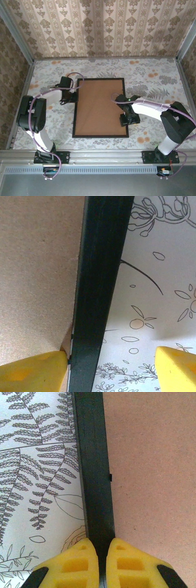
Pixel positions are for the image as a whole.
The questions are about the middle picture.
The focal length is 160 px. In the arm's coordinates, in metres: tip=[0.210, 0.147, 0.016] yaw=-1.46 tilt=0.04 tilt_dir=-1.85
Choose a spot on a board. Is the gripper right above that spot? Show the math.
Board: pixel (24, 269)
Spot straight below the gripper: (108, 343)
Offset right in the image: about -0.040 m
Offset up in the image: about 0.051 m
Image right, in the arm's axes = (cos(yaw), sin(yaw)) = (cos(-1.46), sin(-1.46)) = (0.111, -0.994)
Image up, in the arm's axes = (-sin(yaw), cos(yaw)) = (0.994, 0.111)
Move = offset right * image right + offset up * image up = -0.040 * (0.111, -0.994) + 0.051 * (0.994, 0.111) = (0.046, 0.045) m
Goal = tip + move = (0.210, 0.147) + (0.046, 0.045) = (0.256, 0.192) m
Distance to move = sqrt(0.046^2 + 0.045^2) = 0.064 m
Lined up (within 0.02 m)? 0.064 >= 0.02, so no
